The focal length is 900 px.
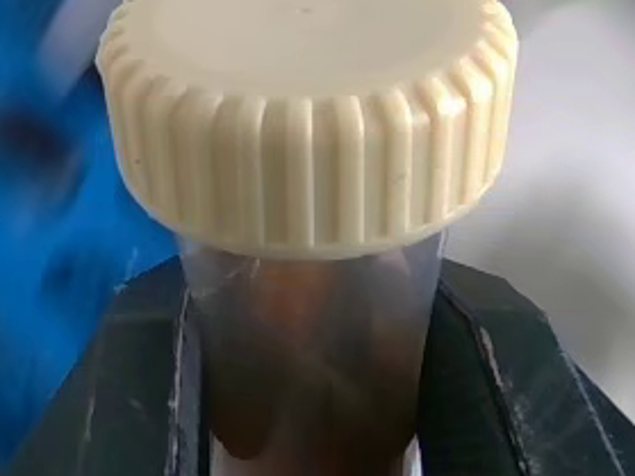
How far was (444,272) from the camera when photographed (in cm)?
8.7

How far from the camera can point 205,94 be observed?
0.210ft

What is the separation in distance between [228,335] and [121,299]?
0.042 ft

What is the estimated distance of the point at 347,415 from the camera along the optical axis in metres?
0.08

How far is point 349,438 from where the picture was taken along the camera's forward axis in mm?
82

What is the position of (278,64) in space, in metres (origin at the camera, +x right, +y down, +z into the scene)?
(-0.003, -0.013, 0.067)

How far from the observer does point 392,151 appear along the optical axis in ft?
0.21

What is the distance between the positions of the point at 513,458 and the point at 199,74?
0.04 metres

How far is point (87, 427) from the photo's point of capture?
6.8 cm

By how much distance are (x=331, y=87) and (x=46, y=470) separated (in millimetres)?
34

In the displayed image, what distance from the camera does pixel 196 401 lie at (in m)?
0.07

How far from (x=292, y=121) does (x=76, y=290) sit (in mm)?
121

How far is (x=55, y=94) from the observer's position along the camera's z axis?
0.19 metres

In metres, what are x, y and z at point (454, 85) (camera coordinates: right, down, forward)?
(0.010, -0.011, 0.067)

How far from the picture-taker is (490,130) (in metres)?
0.07

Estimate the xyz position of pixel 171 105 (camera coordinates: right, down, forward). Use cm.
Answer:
(-1.1, -1.0, 6.5)

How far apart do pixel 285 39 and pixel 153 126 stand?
0.042 feet

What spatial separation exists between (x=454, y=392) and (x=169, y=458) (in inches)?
1.04
